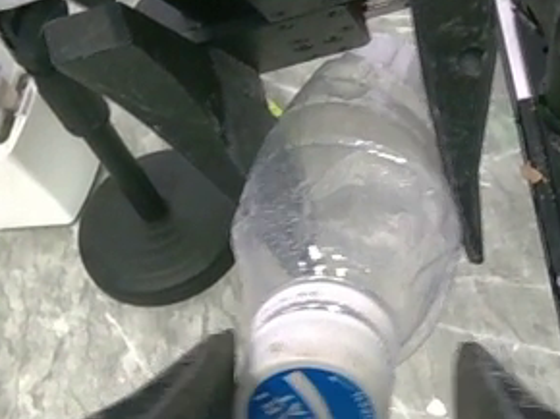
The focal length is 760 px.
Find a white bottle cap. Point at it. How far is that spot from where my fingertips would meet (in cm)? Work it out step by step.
Where the fingertips would meet: at (347, 359), depth ≈ 14.9 cm
White bottle cap: at (323, 352), depth ≈ 13.8 cm
Ahead = object depth - fingertip depth = 13.8 - 14.9 = -1.1 cm
Right of the fingertips ≈ -0.4 cm
Down from the fingertips ≈ -0.3 cm
Straight-line distance = sqrt(ahead^2 + right^2 + down^2) = sqrt((-1.1)^2 + (-0.4)^2 + (-0.3)^2) = 1.2 cm
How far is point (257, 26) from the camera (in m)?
0.21
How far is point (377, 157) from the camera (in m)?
0.18
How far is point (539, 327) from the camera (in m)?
0.42
